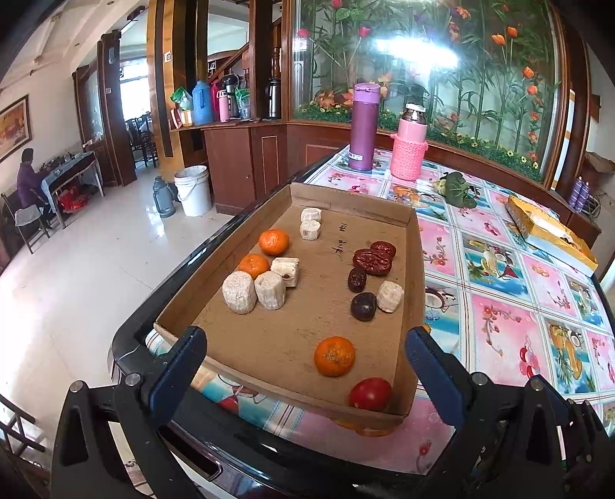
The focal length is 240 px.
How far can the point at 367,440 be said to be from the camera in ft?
0.43

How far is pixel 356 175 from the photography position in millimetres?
510

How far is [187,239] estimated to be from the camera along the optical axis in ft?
5.17

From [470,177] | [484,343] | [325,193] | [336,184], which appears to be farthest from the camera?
[470,177]

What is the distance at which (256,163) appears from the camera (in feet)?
4.85

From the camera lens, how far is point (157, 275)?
4.245 feet

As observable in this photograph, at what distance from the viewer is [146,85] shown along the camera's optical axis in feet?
8.35

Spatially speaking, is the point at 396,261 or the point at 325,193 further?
the point at 325,193

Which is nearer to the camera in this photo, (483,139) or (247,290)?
(247,290)

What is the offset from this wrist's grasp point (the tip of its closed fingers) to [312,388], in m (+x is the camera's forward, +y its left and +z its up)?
(0.035, -0.005, -0.067)

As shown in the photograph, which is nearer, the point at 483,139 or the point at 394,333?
the point at 394,333

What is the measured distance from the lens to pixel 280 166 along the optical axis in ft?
5.04

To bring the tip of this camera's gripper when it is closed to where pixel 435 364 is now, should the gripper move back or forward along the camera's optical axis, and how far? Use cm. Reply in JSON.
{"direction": "back", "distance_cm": 5.5}

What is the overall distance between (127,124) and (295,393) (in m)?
4.53

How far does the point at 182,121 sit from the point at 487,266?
2.07 metres

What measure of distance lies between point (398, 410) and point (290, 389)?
8.4 centimetres

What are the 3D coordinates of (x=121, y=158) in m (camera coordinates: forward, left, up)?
(2.403, 2.680, 1.450)

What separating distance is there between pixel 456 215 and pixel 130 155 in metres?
3.91

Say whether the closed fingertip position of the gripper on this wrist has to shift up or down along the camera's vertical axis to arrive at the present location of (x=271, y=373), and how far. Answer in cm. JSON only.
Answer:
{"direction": "down", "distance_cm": 5.9}

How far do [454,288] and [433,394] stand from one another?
0.731 feet

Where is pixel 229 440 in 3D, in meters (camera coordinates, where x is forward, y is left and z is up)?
(0.123, 0.054, -0.128)

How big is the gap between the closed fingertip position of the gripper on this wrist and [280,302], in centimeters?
9.2

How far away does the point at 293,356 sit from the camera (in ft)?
0.61

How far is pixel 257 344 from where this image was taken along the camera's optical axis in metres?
0.20

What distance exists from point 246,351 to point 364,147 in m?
0.51

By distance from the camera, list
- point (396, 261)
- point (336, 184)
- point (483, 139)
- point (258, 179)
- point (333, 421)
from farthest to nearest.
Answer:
point (258, 179), point (483, 139), point (336, 184), point (396, 261), point (333, 421)

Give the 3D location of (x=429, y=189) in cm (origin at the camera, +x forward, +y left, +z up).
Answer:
(48.8, -29.0, 16.4)
